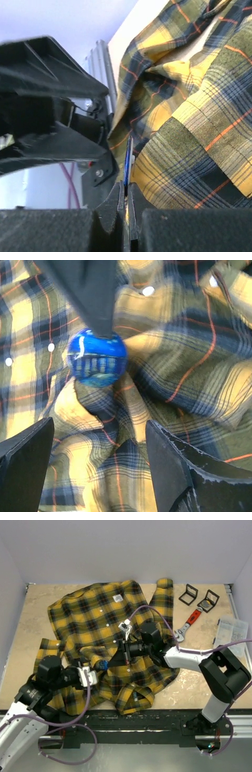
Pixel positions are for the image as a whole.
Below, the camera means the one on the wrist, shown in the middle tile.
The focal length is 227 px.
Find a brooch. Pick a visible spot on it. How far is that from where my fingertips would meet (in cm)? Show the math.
Where the fingertips would meet: pixel (99, 424), depth ≈ 14.8 cm
Brooch: pixel (97, 357), depth ≈ 16.0 cm
Forward = object depth - fingertip depth = 16.0 - 14.8 = 1.2 cm
Right of the fingertips ≈ -0.2 cm
Down from the fingertips ≈ -4.5 cm
Total distance = √(forward² + right² + down²) = √(1.2² + (-0.2)² + (-4.5)²) = 4.7 cm
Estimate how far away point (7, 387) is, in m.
0.400
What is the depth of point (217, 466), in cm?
7.6
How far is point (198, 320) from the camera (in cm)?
19.0
